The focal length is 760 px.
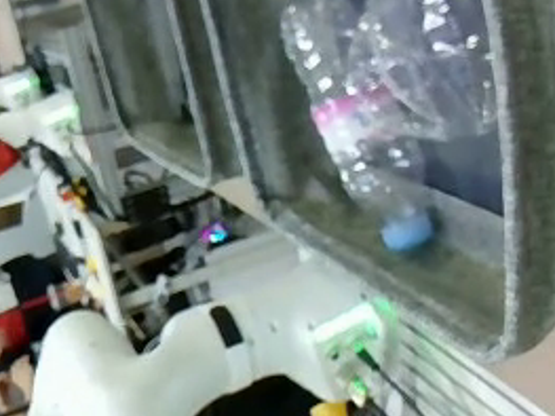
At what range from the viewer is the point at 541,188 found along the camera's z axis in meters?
0.328

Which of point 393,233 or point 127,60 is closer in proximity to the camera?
point 393,233

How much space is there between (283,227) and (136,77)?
15.41 inches

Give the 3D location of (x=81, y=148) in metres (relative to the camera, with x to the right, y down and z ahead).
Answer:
(-0.590, -0.185, 2.294)

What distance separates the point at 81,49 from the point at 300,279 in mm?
1506

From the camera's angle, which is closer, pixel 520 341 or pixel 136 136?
pixel 520 341

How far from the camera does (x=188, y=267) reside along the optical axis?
2.772m

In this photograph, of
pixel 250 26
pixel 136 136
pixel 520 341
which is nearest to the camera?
pixel 520 341

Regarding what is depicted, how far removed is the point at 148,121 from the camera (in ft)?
2.930

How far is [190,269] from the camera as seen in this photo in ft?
8.956

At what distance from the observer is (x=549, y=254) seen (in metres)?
0.343

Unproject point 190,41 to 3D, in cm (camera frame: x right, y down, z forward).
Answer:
(-6.5, -13.2, 60.2)

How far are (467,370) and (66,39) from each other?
5.790 ft

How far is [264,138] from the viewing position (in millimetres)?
574

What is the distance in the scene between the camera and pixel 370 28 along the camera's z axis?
434 millimetres

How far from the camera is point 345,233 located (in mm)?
534

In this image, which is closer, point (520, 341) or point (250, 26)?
point (520, 341)

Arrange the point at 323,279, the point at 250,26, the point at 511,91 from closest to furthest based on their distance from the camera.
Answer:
the point at 511,91 → the point at 250,26 → the point at 323,279

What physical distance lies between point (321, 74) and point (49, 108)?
2.018 m

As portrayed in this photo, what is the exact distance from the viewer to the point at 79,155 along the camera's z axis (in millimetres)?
2343

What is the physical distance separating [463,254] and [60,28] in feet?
7.074

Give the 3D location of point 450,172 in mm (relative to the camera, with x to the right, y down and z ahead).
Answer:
(110, -24, 482)

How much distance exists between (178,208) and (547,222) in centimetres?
221.8
